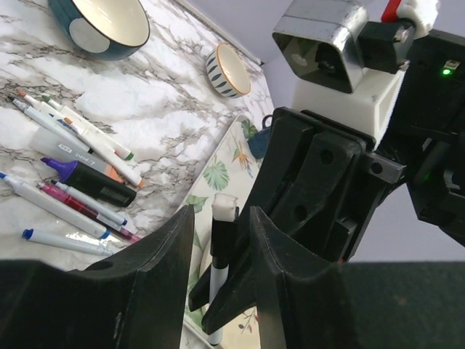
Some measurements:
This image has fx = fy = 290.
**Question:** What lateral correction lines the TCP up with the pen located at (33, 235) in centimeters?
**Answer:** 16.7 cm to the left

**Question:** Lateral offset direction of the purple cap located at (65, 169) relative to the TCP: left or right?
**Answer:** left

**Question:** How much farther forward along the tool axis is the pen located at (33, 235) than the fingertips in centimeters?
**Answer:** about 3.6 cm

